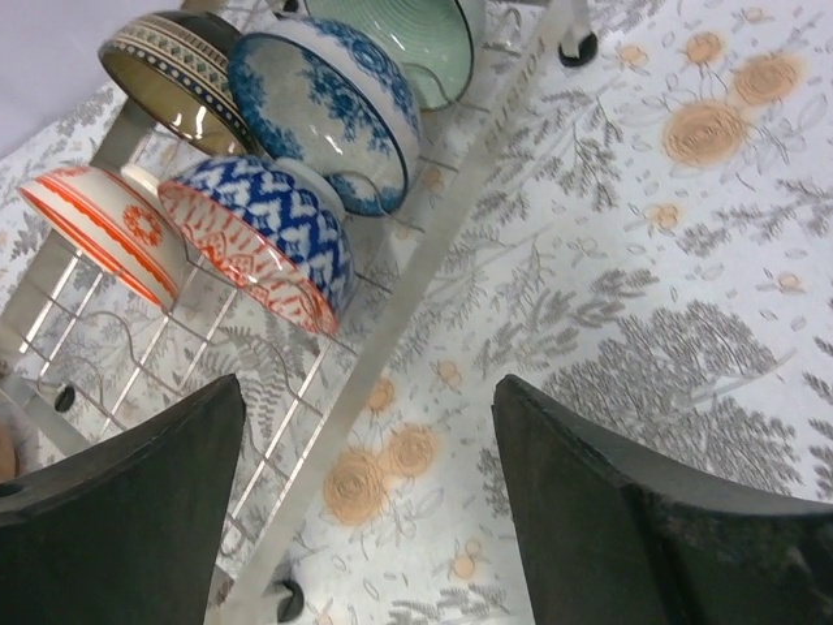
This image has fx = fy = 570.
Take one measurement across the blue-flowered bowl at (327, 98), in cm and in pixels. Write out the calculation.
Real span ≈ 11.0 cm
Opposite edges: (239, 39), (416, 166)
Span in the image = sqrt((416 - 239)^2 + (166 - 39)^2) = 218 px
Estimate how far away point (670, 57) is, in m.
0.33
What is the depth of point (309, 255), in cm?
25.4
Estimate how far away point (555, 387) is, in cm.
30.1
